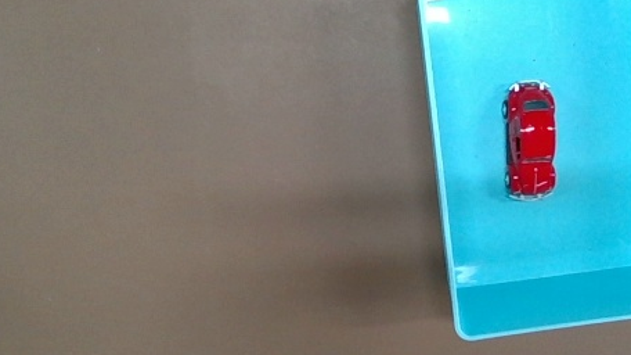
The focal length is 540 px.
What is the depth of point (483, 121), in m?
0.532
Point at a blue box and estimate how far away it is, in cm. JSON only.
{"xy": [613, 17], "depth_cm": 51.2}
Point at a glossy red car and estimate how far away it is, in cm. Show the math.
Pixel: (527, 110)
Endpoints: (527, 82), (532, 198)
Span in pixels = √((532 − 527)² + (198 − 82)²) = 116 px
Actual span ≈ 11.1 cm
Distance from the camera = focal length × actual span / span in pixels = 540 × 11.1 / 116 = 51.7 cm
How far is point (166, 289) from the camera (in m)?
0.566
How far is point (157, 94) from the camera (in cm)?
52.8
